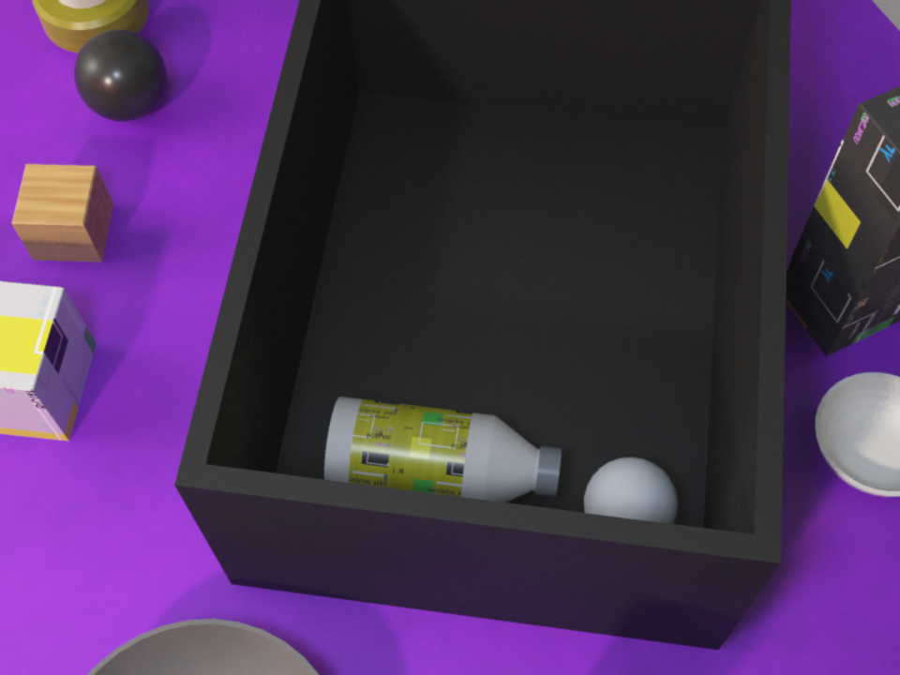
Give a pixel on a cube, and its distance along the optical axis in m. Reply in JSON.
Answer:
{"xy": [63, 213], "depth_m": 0.848}

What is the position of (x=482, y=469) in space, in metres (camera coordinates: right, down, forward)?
(0.019, 0.078, 0.747)

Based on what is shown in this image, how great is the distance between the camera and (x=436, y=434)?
0.754 m

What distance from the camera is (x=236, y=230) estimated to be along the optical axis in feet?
2.948

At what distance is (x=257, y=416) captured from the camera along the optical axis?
0.736 m

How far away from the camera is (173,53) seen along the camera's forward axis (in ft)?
3.200

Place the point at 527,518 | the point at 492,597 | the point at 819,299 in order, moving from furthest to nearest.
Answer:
the point at 819,299
the point at 492,597
the point at 527,518

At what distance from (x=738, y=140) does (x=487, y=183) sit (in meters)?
0.182

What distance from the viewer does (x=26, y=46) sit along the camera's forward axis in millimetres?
981

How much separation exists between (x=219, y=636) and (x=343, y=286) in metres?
0.262

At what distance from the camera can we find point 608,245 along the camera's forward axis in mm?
885

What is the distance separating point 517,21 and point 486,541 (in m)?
0.391

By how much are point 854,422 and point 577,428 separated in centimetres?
18.0

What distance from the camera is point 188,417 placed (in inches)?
32.70

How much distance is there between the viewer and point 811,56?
0.966 metres

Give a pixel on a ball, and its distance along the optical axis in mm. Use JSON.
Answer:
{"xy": [632, 491], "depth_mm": 739}

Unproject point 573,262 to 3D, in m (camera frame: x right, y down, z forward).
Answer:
(0.086, -0.052, 0.879)

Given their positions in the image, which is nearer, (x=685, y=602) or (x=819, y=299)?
(x=685, y=602)

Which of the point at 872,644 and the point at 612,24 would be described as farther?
the point at 612,24
